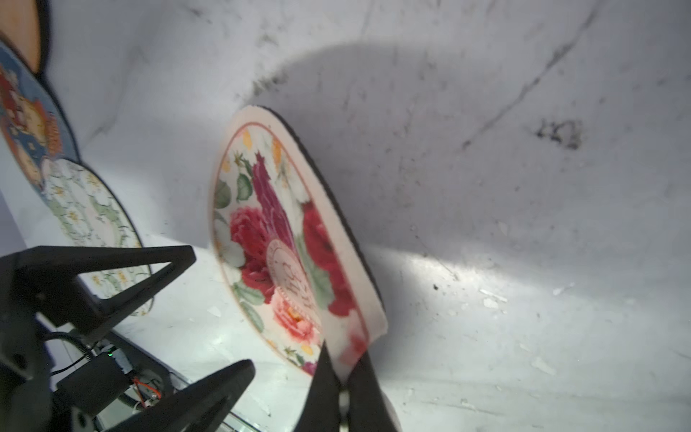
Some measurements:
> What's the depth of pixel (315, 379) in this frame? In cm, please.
roughly 7.2 cm
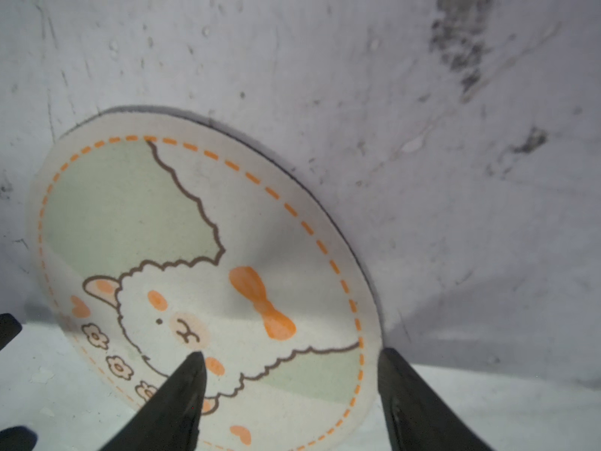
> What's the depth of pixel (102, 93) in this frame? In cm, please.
roughly 8.9 cm
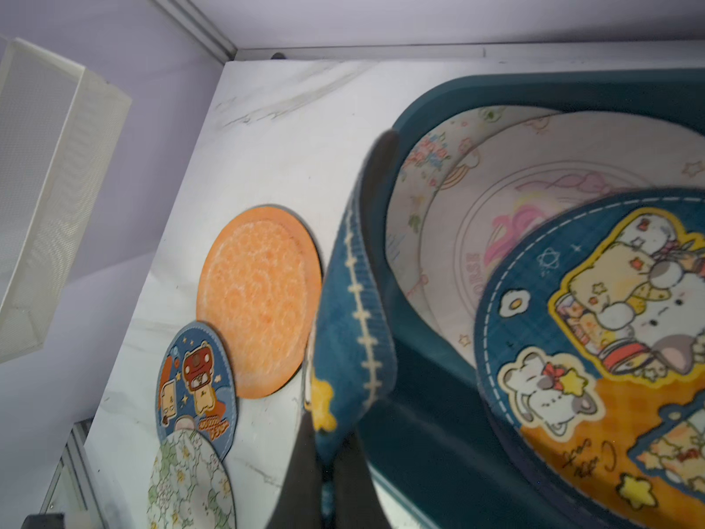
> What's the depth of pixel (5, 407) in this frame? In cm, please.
roughly 42.6 cm
